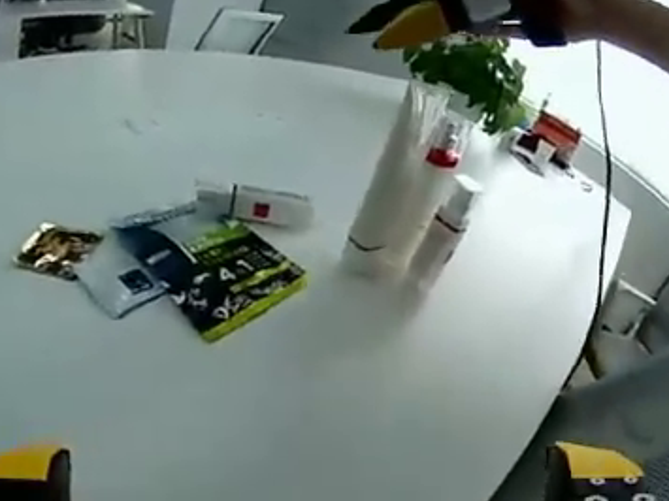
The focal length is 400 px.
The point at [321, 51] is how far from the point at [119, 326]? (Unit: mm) approx. 3411 mm
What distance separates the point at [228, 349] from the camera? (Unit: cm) approx. 26.5 cm
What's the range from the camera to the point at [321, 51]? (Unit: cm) approx. 315.4 cm
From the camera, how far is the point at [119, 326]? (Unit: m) approx. 0.246 m
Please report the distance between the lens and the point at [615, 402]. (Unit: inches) approx. 11.0 in
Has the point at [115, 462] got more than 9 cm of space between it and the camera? yes
